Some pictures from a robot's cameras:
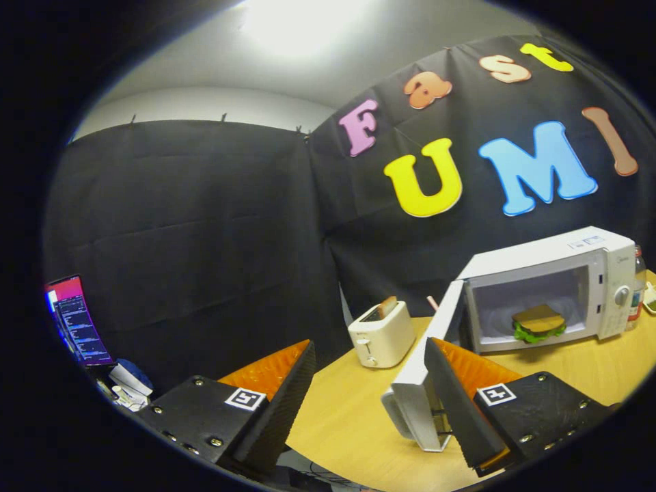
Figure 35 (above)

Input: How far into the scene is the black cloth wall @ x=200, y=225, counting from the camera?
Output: about 82.3 cm
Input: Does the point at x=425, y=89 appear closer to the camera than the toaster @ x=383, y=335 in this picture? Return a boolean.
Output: false
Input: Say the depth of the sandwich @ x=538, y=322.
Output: about 27.0 cm
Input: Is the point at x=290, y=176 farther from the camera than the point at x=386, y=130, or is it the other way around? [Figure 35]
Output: the point at x=290, y=176
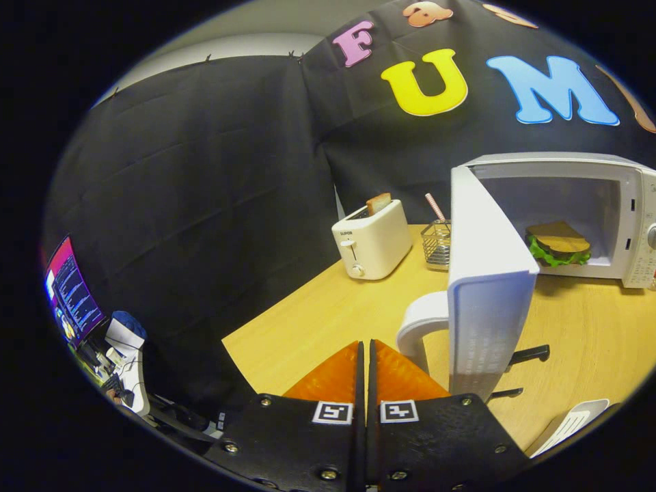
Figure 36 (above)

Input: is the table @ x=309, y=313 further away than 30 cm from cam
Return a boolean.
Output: true
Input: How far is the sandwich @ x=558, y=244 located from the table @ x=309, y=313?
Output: about 53.6 cm
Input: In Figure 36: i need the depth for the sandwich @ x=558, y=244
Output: about 20.6 cm
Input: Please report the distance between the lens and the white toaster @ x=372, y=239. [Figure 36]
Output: about 47.5 cm
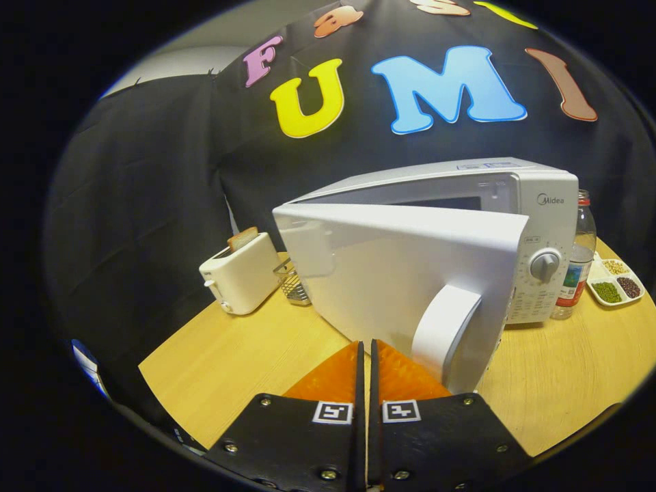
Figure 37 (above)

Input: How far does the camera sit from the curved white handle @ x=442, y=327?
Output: about 9.1 cm
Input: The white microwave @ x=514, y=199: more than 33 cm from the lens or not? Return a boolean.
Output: false
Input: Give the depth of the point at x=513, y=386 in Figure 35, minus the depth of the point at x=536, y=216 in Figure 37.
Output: -8.8 cm
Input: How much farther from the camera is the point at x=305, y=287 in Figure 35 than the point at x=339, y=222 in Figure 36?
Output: 48.8 cm
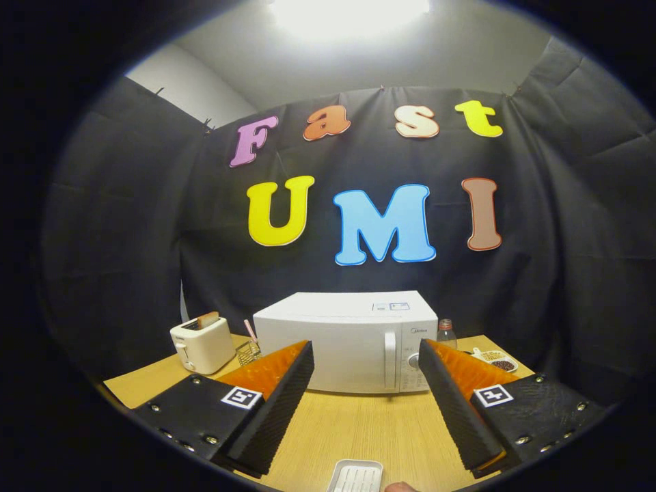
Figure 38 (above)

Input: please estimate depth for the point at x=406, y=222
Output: about 71.7 cm
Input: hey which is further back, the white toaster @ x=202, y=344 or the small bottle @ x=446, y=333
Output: the white toaster
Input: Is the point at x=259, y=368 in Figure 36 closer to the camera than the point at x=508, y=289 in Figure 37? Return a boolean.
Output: false
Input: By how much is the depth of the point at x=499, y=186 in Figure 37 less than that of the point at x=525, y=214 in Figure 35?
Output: 32.1 cm
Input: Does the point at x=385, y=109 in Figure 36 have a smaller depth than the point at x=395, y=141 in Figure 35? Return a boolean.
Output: true
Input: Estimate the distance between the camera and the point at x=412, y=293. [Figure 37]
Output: about 13.4 cm
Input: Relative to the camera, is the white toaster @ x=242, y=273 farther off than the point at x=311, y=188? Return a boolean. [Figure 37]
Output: false
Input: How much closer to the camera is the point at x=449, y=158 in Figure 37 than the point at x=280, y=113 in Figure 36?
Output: 39.6 cm
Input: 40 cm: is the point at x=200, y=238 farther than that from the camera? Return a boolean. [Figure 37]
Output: true
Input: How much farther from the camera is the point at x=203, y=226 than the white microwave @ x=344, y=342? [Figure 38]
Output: about 58.2 cm
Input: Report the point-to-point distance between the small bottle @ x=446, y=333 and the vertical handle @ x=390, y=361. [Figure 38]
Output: about 13.3 cm
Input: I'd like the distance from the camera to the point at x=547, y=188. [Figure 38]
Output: about 51.6 cm
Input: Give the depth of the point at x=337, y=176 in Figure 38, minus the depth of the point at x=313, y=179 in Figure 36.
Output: -14.4 cm
